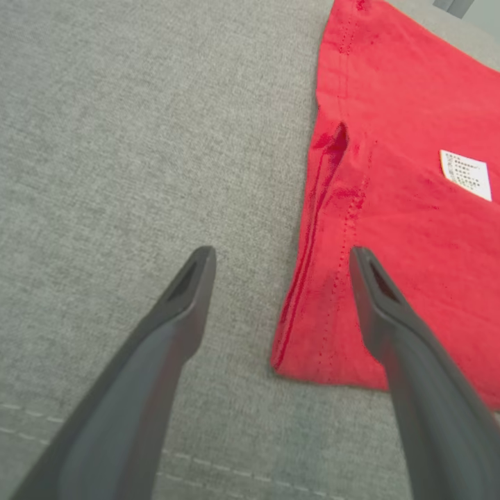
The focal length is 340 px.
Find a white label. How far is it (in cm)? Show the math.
Position in the image: (464, 171)
Edges: (440, 158), (489, 183)
Span in pixels = sqrt((489 - 440)**2 + (183 - 158)**2) = 55 px
Physical span ~ 2.9 cm
Depth = focal length * physical span / span in pixels = 340 * 2.9 / 55 = 17.9 cm
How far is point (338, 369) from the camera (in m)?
0.116
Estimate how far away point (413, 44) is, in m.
0.211
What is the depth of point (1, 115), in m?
0.122
